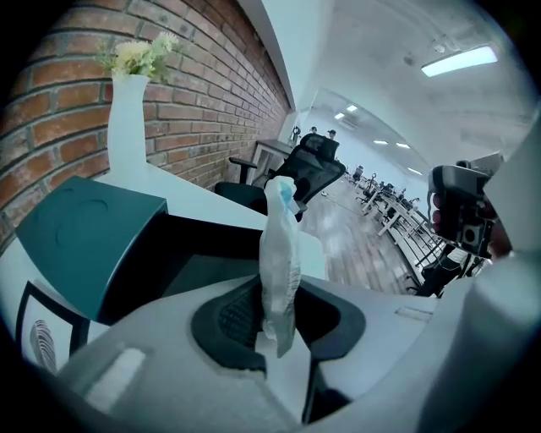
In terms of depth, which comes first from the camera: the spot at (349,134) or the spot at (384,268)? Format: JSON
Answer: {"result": "spot at (384,268)"}
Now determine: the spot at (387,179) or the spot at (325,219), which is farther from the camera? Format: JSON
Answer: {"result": "spot at (387,179)"}
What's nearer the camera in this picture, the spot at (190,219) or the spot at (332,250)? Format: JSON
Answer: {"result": "spot at (190,219)"}
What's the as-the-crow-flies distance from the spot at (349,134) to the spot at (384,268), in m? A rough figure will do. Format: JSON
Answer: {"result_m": 4.0}
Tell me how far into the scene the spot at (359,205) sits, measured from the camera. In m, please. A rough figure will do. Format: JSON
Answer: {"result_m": 3.6}
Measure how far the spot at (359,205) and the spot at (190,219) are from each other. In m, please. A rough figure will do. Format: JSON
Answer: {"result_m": 4.5}
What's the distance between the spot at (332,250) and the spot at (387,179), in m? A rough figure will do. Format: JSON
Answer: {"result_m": 4.2}
